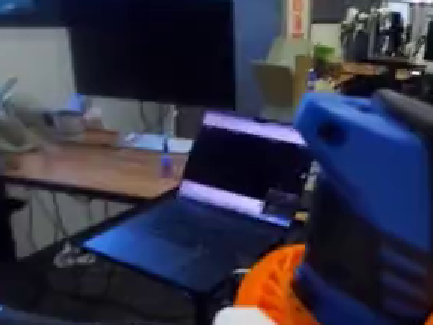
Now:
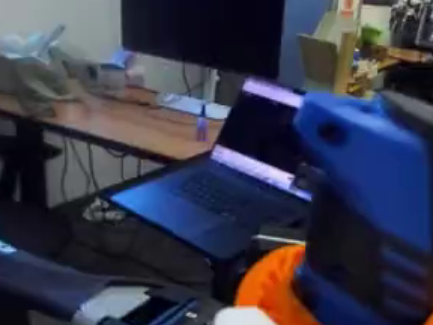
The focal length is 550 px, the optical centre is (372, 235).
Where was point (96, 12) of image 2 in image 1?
[47, 61]
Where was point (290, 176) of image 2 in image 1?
[260, 203]
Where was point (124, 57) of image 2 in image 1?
[79, 102]
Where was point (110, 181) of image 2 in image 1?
[78, 226]
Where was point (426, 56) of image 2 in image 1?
[379, 68]
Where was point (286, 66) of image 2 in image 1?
[243, 95]
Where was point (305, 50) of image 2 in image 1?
[261, 76]
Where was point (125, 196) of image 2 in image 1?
[97, 240]
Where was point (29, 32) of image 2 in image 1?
out of view
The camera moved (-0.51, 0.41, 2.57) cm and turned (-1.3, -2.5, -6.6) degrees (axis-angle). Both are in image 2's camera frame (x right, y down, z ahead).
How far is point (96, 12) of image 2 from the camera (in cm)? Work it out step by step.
In image 1: (47, 61)
Lens distortion: small
With the camera's turn undone = (47, 61) rotated by (1.3, 2.5, 6.6) degrees = (98, 17)
Parallax in y = 17 - 12 = 5 px, too small to triangulate
Depth ≈ 237.2 cm
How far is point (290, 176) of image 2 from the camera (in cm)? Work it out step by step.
In image 1: (260, 203)
Lens distortion: small
With the camera's turn undone = (260, 203) rotated by (1.3, 2.5, 6.6) degrees = (290, 180)
Parallax in y = 180 - 176 = 4 px, too small to triangulate
Depth ≈ 105.8 cm
